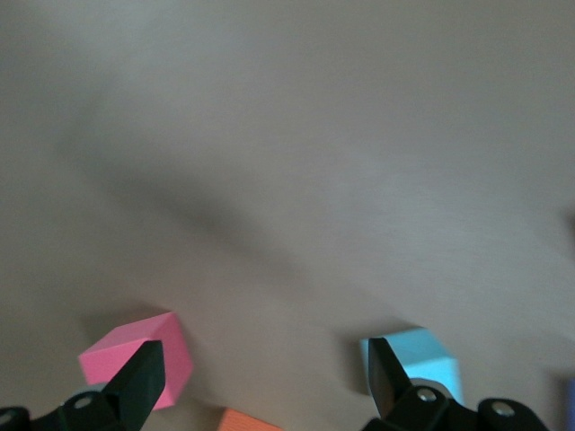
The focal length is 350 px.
**What's the z-distance of point 215,168 from the camera in mm? A rough figure will do.**
317

**Is the red block @ 175,364 less than 140 mm out from the lens?**
Nope

**What distance separates point 254,21 from the camera in mm? A rough figure will do.**
306

**How far is point 301,269 from the red block @ 175,364 in mm? A rough figure will do.**
139

**Taking depth into account, what's the distance between point 396,79 and point 361,250 in mm? A rough figure will do.**
157

